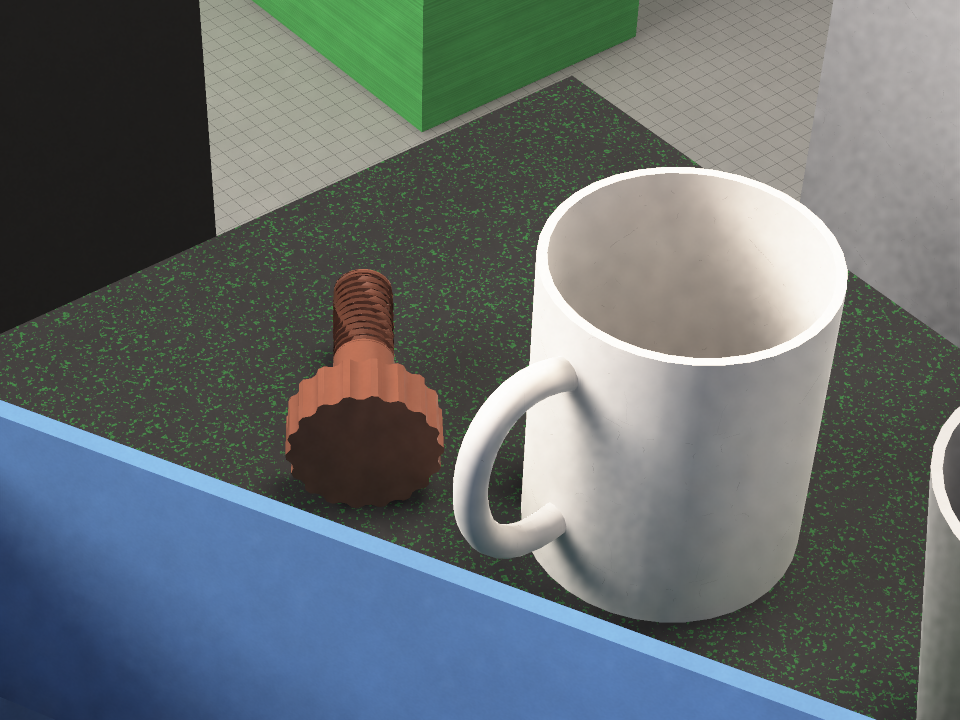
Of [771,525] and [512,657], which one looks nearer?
[512,657]

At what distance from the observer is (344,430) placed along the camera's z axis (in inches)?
24.54

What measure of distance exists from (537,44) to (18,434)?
1.681 meters

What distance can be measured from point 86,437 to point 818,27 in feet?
6.134

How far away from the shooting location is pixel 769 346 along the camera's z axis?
634mm

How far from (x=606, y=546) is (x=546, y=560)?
0.102 feet

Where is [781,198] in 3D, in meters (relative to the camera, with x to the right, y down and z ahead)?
(0.087, -0.047, 0.600)

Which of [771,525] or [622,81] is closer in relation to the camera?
[771,525]

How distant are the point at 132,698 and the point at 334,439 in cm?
10.9

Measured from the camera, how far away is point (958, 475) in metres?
0.550

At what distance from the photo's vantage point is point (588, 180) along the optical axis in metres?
0.773

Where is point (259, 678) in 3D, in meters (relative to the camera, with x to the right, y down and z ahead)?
(-0.055, 0.080, 0.522)

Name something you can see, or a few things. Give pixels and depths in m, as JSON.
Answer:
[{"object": "mug", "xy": [655, 433], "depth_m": 0.565}]

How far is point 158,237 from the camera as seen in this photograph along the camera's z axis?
1.158 metres

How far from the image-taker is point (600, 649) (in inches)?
18.01

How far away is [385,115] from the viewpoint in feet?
6.967

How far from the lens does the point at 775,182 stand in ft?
6.755

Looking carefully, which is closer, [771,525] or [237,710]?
[237,710]
